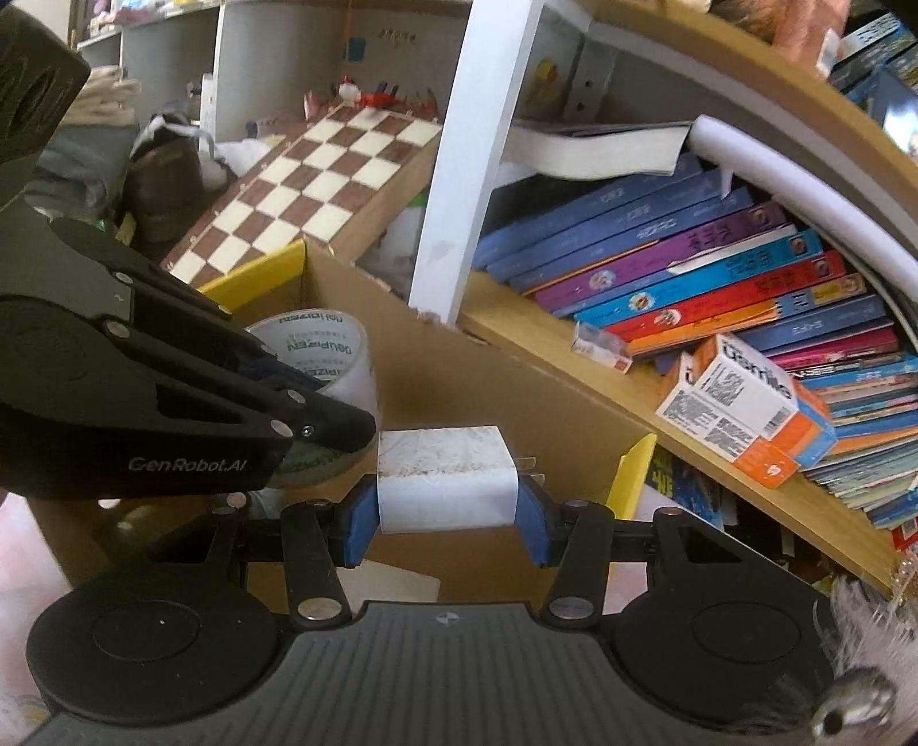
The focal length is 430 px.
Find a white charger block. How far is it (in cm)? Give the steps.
Location: (451, 477)
Edges: (378, 483), (517, 476)
Size in pixels = sqrt((517 - 378)^2 + (483 - 476)^2) = 139 px
True size ≈ 4.4 cm
Distance from the camera = focal length * true size / size in pixels = 430 * 4.4 / 139 = 13.6 cm
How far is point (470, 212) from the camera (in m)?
0.282
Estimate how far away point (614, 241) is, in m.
0.326
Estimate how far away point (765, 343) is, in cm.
29.1
